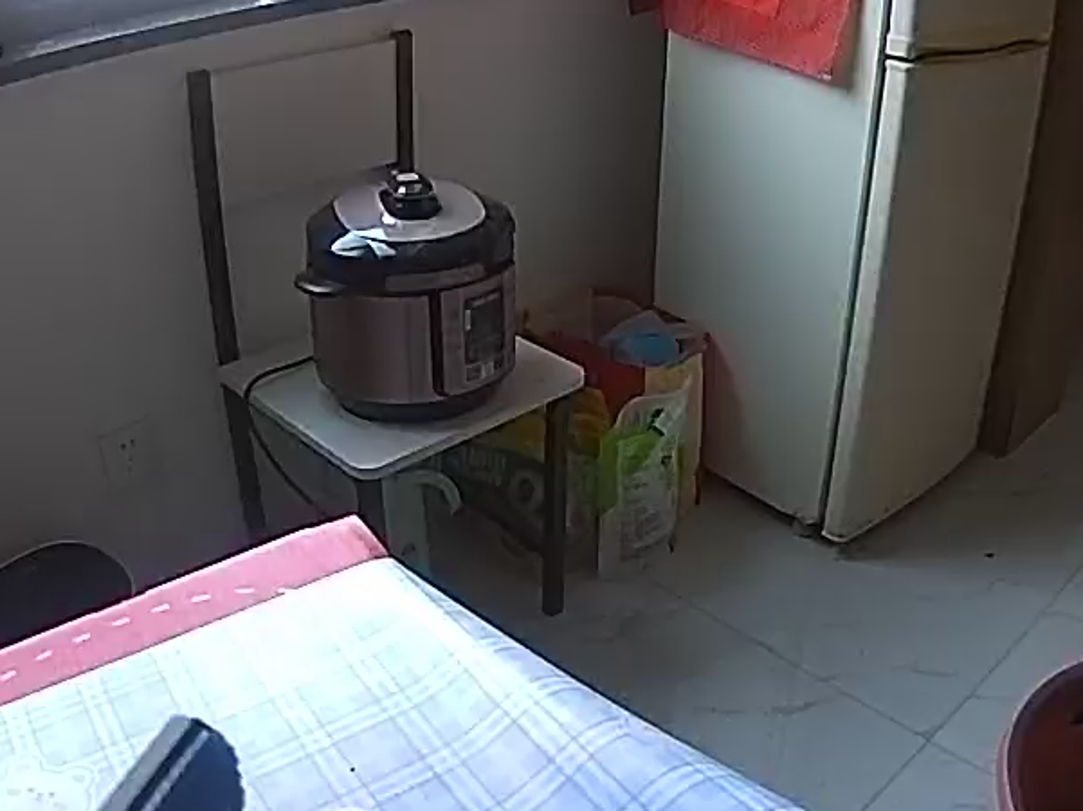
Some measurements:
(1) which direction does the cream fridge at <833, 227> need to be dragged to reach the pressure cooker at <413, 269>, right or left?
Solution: left
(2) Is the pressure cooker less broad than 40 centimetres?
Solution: yep
